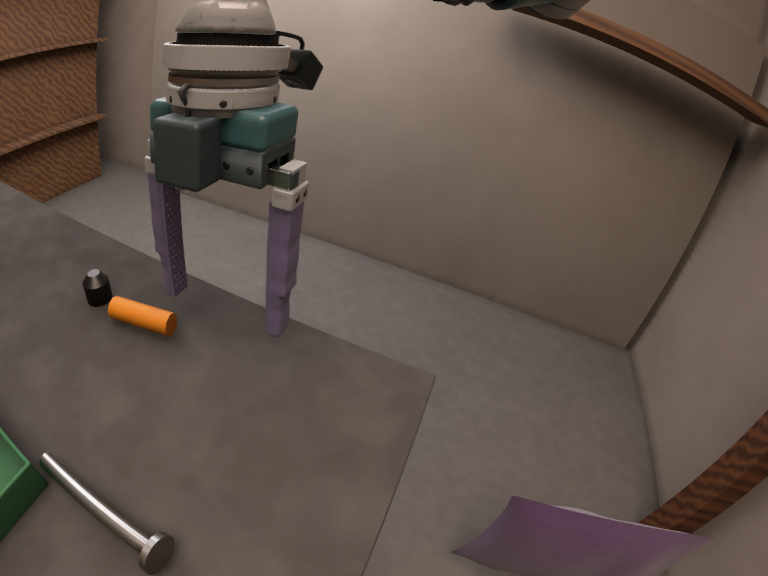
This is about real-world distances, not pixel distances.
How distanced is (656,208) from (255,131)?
1.718 metres

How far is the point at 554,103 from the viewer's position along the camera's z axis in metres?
1.327

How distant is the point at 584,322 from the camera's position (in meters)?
1.750

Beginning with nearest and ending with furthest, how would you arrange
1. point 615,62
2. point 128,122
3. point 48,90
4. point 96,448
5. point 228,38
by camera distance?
1. point 228,38
2. point 96,448
3. point 615,62
4. point 48,90
5. point 128,122

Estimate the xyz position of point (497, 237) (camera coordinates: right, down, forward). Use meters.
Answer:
(0.500, -0.223, 1.693)

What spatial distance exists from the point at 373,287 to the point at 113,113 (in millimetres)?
2311

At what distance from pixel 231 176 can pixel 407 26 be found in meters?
1.524

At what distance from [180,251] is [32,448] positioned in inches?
7.11

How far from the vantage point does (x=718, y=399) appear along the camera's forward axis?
0.958m

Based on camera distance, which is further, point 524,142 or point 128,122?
point 128,122

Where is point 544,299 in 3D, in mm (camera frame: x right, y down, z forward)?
(755, 54, 1764)

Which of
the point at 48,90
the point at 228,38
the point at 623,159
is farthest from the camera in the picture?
the point at 48,90

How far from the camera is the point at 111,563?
0.467 feet

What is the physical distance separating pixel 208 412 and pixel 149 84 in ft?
8.600

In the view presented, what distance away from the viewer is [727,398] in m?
0.913

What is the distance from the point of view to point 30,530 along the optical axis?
13.4 centimetres

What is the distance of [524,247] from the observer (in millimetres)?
1673

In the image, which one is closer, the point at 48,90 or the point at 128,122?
the point at 48,90

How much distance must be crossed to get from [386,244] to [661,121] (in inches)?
53.41

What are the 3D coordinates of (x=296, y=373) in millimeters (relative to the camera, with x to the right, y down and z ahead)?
(-66, 64, 289)

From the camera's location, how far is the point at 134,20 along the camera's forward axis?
5.834 feet

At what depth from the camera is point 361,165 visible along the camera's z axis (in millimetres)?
1725

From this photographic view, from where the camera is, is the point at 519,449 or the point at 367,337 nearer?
the point at 519,449
